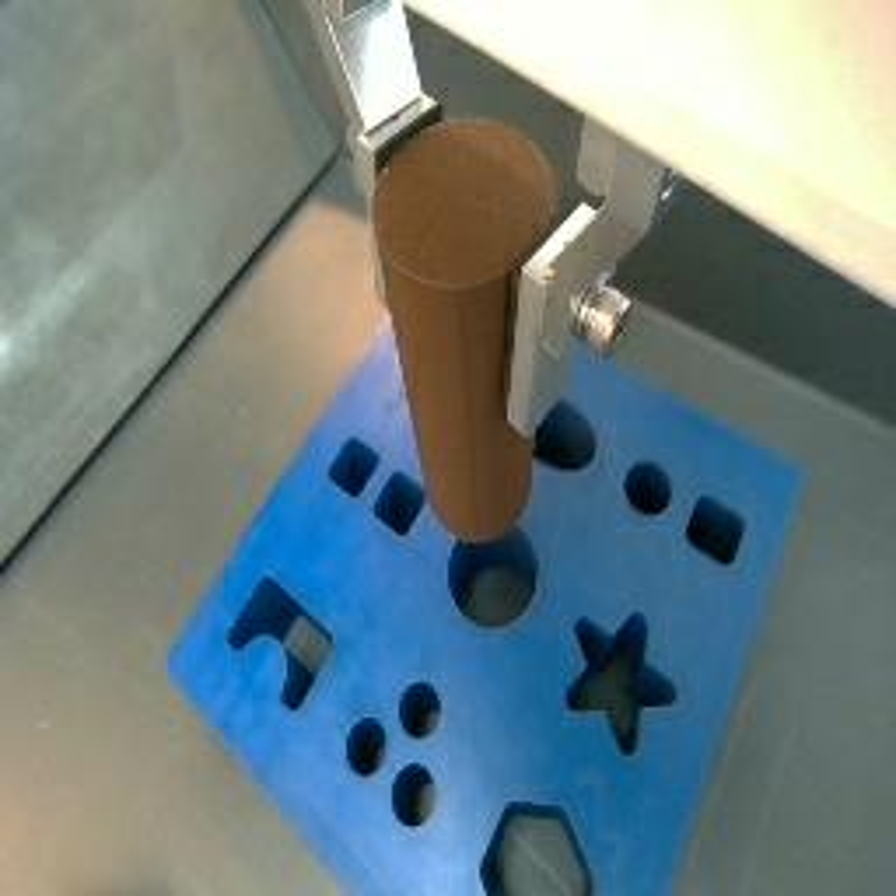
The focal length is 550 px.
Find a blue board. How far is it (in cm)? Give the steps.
Pixel: (362, 659)
Edges: (234, 546), (727, 707)
Size in the image = sqrt((727 - 234)^2 + (707 - 546)^2) = 519 px
True size ≈ 24.0 cm
Distance from the camera = focal length * true size / size in the image = 550 * 24.0 / 519 = 25.4 cm
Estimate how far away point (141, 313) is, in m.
0.406
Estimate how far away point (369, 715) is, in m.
0.245
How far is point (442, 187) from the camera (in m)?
0.121
